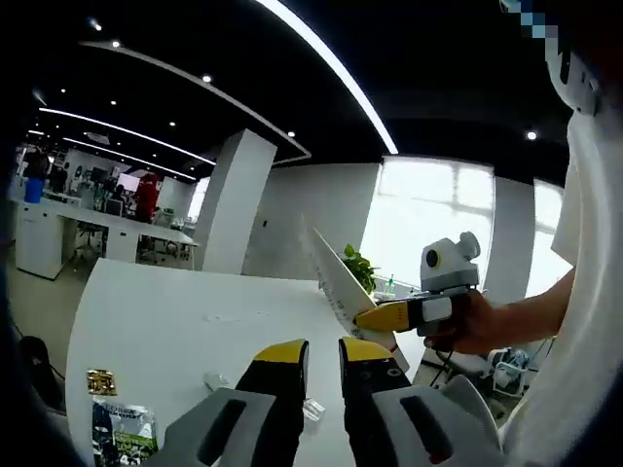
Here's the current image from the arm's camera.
the white table located at (165, 322) observed depth	1.4 ft
distance from camera to the pillar located at (234, 204)	9.0 ft
shallower of the surface at (439, 196) and the surface at (274, 213)	the surface at (439, 196)
